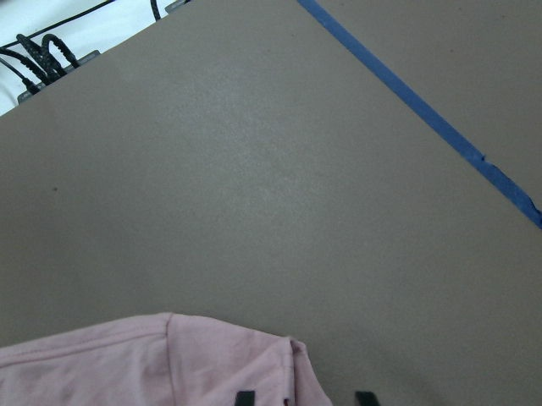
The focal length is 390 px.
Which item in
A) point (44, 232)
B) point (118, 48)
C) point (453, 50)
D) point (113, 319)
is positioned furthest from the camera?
point (118, 48)

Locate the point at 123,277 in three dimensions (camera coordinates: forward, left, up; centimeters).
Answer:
(22.4, 8.5, -4.3)

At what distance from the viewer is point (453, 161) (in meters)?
0.231

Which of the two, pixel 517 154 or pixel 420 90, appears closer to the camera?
pixel 517 154

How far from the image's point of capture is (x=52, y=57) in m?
0.329

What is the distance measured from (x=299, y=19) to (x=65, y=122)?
0.180m

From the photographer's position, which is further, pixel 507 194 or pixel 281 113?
pixel 281 113

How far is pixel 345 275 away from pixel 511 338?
0.280 ft

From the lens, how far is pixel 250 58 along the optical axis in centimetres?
27.4

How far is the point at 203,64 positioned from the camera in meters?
0.276

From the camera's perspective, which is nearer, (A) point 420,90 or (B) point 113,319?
(B) point 113,319

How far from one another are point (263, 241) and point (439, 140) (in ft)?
0.403

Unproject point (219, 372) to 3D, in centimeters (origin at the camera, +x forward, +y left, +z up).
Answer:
(19.8, 2.7, -8.7)

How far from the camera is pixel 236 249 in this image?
0.734 feet

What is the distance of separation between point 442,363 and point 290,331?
7.6 cm

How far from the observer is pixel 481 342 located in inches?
7.65

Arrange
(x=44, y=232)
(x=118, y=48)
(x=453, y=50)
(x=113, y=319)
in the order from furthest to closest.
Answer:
(x=118, y=48), (x=453, y=50), (x=44, y=232), (x=113, y=319)

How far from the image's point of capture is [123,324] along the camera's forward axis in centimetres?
21.1

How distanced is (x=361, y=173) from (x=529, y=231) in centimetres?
9.5

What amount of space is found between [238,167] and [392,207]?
0.313 feet

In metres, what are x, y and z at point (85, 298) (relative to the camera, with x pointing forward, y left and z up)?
(0.221, 0.106, -0.055)

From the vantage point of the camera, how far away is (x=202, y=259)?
22.3cm

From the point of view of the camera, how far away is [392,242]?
0.712 ft
